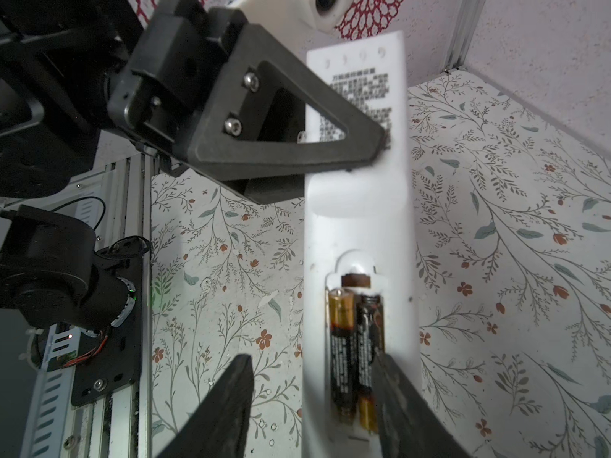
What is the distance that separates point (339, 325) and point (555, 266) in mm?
362

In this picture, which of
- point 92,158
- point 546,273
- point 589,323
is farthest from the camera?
point 546,273

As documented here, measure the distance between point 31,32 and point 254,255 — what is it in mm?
281

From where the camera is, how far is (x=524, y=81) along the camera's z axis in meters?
0.491

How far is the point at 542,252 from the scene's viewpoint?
12.49 inches

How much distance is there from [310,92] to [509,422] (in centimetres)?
32.2

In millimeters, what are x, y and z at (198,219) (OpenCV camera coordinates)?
(-173, -15, 422)

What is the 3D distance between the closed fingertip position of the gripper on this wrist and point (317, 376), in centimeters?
0.9

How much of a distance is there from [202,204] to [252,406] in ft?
0.965

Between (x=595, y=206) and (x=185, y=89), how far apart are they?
20.10 inches

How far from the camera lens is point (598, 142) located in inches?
16.33

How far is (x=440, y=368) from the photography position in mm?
269

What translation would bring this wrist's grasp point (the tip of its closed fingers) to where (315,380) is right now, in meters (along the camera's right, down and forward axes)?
(0.002, 0.008, 0.006)

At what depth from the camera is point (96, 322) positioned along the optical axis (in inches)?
12.19

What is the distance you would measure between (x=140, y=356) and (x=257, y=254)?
0.177m

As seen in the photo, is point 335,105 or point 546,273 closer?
point 335,105

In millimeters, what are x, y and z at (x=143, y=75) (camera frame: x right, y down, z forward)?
(-64, -57, 102)

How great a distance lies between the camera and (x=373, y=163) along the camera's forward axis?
11.0cm

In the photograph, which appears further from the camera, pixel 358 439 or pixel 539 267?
pixel 539 267

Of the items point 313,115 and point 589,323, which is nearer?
point 313,115

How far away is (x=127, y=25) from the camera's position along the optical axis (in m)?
0.130

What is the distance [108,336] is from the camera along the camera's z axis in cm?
32.3

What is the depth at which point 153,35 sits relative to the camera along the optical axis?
10.3 centimetres

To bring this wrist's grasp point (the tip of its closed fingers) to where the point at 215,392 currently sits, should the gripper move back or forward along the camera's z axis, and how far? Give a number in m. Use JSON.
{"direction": "back", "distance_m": 0.021}

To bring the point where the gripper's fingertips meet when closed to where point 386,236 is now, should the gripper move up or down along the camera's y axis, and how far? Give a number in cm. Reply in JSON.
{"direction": "up", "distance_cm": 4.5}

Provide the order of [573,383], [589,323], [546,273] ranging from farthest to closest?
[546,273], [589,323], [573,383]

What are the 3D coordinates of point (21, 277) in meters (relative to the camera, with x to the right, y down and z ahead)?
(-0.245, 0.039, 0.230)
